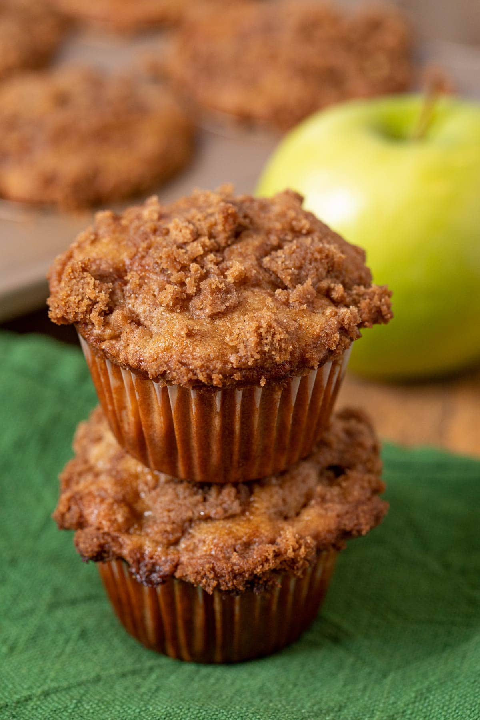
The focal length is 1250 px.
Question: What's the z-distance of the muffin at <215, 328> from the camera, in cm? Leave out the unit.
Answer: 27.4

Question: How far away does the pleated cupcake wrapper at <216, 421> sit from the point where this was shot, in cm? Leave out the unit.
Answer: 28.4

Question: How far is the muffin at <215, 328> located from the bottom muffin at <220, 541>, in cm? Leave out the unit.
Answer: 5.3

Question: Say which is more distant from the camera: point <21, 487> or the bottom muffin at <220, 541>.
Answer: point <21, 487>

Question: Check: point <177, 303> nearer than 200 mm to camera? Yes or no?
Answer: No

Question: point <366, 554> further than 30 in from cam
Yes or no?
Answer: No

